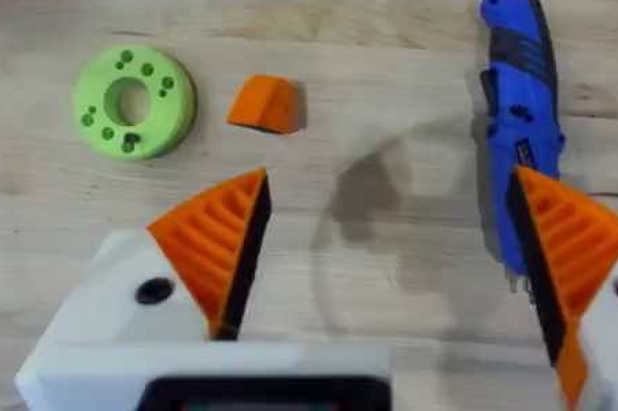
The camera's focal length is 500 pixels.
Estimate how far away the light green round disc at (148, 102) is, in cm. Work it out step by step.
Actual size ≈ 9.2 cm
Edge pixels: (73, 102), (195, 102)
Size in the image = 195 - 73 = 122 px
Depth = focal length * actual size / size in the image = 500 * 9.2 / 122 = 37.7 cm
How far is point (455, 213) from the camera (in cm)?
39.2
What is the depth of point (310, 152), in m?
0.398
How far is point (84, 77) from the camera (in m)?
0.386
